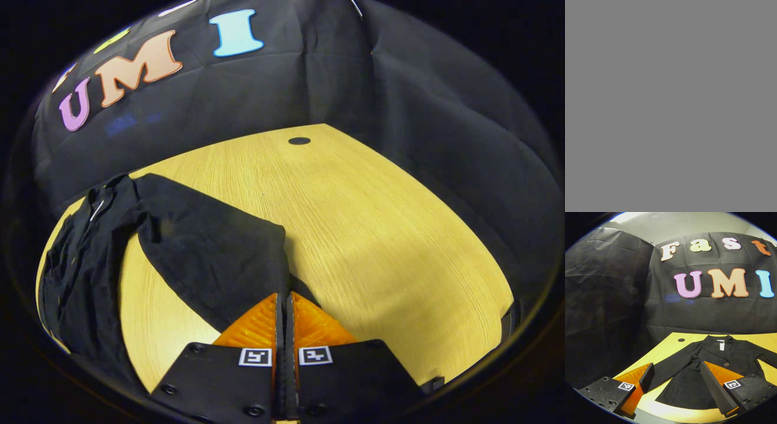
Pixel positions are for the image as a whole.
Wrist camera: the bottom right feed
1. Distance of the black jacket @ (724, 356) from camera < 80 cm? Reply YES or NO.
YES
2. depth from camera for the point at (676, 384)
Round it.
~25 cm
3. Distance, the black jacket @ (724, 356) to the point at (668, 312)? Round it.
~76 cm
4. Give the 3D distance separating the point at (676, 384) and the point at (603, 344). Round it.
~59 cm
